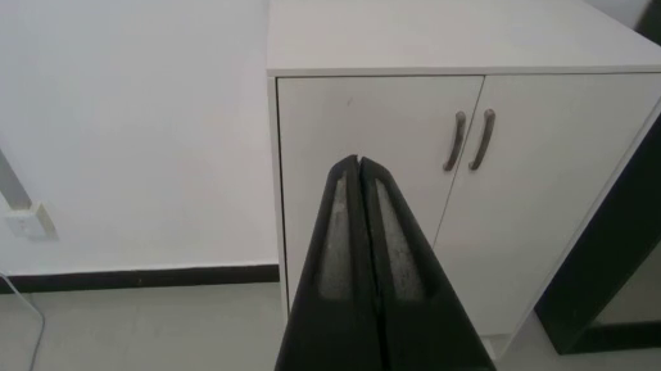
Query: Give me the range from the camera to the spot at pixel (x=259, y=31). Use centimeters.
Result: Approximately 67.1cm.
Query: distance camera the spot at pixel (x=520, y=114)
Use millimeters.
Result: It's roughly 511mm from the lens.
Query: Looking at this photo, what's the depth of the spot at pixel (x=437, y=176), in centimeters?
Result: Roughly 56.2cm.
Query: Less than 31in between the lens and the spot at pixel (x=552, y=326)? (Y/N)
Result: N.
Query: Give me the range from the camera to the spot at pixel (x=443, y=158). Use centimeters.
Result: 54.2cm or so.
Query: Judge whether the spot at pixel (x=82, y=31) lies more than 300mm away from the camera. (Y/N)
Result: Y.
